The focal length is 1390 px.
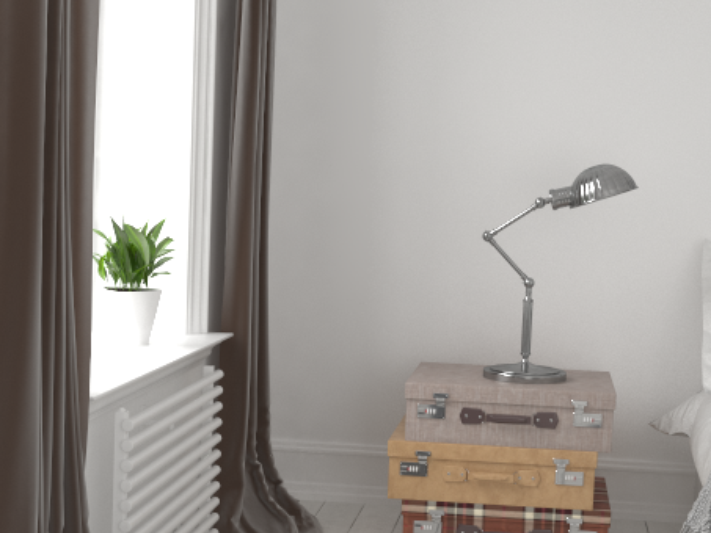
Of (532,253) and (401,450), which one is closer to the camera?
(401,450)

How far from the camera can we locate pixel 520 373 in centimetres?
435

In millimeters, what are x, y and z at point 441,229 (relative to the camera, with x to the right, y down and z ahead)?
(309, -131, 4954)

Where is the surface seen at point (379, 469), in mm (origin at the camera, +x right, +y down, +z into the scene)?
(86, 736, 5024)

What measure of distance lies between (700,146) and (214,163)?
1.70 meters

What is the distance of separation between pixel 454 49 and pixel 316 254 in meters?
0.88

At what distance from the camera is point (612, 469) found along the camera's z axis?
4.90m

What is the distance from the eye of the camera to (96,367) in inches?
137

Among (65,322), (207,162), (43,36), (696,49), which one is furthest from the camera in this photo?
(696,49)

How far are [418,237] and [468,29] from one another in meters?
0.76

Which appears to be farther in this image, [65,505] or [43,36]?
[65,505]

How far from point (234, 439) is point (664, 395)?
5.15 feet

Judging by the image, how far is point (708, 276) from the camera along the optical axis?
4630mm

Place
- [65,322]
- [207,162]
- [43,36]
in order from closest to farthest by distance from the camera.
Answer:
[43,36], [65,322], [207,162]

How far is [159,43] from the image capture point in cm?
421

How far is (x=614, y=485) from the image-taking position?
16.1 ft

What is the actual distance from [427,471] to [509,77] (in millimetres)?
1467

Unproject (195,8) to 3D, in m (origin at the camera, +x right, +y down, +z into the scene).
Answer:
(-0.47, -0.76, 4.19)

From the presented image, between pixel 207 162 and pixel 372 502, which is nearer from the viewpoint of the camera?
pixel 207 162

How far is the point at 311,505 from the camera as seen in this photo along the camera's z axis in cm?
497

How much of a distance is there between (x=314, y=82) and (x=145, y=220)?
1027mm

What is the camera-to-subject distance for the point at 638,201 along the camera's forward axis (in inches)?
191

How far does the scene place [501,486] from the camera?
14.0ft
